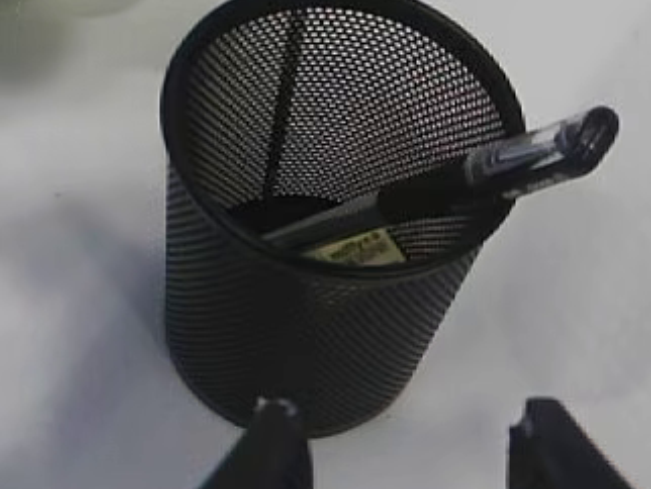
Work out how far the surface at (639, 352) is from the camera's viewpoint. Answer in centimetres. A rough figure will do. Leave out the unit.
32
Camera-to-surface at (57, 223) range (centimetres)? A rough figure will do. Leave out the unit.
31
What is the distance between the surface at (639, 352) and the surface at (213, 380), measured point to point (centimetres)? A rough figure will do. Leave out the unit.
14
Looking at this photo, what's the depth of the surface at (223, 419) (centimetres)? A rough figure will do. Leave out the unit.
29
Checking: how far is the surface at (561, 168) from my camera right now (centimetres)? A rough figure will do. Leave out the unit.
20
